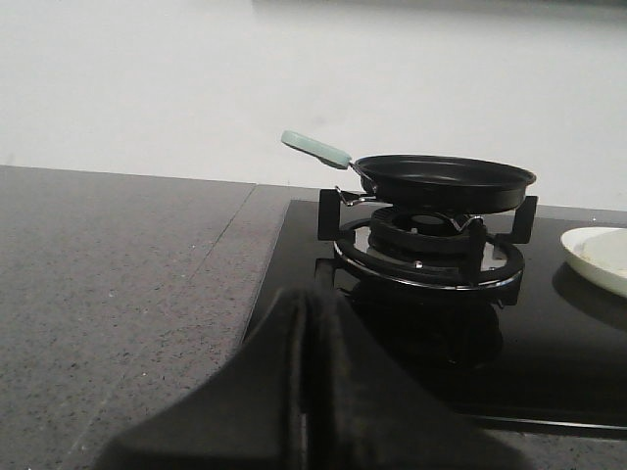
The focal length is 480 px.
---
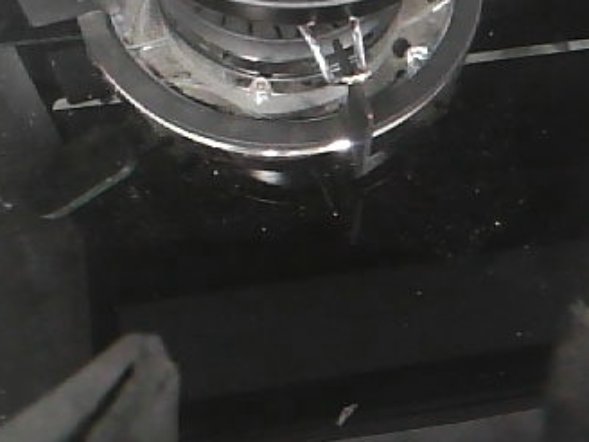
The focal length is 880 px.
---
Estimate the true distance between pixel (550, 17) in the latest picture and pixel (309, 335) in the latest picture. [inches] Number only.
7.4
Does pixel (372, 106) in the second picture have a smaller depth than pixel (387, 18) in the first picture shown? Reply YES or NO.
YES.
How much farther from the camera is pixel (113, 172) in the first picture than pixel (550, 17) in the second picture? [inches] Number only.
14.3
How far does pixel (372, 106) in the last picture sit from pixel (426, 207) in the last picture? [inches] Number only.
1.9
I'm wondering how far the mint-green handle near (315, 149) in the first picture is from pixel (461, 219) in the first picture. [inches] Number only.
5.6
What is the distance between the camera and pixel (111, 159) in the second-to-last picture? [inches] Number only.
29.7
